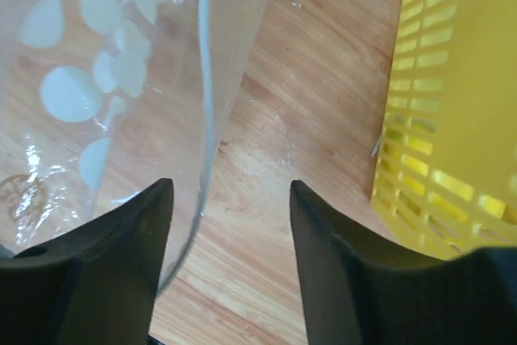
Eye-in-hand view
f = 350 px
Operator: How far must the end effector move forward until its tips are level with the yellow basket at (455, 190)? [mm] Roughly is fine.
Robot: Around 30 mm.
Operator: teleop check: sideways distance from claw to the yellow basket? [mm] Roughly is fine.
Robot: Right by 130 mm.
